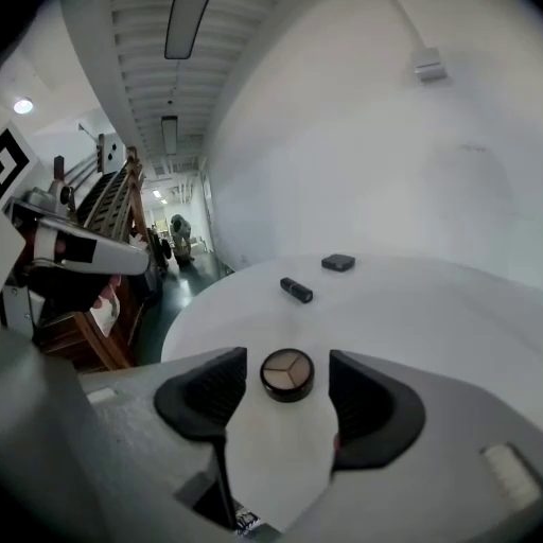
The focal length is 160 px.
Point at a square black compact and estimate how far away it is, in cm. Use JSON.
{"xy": [339, 263], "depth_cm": 36.4}
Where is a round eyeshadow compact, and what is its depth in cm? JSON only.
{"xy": [287, 374], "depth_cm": 12.1}
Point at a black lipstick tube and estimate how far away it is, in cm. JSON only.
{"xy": [296, 291], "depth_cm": 26.7}
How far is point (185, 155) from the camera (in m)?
2.40
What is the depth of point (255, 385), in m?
0.13
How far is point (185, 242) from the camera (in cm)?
307.1
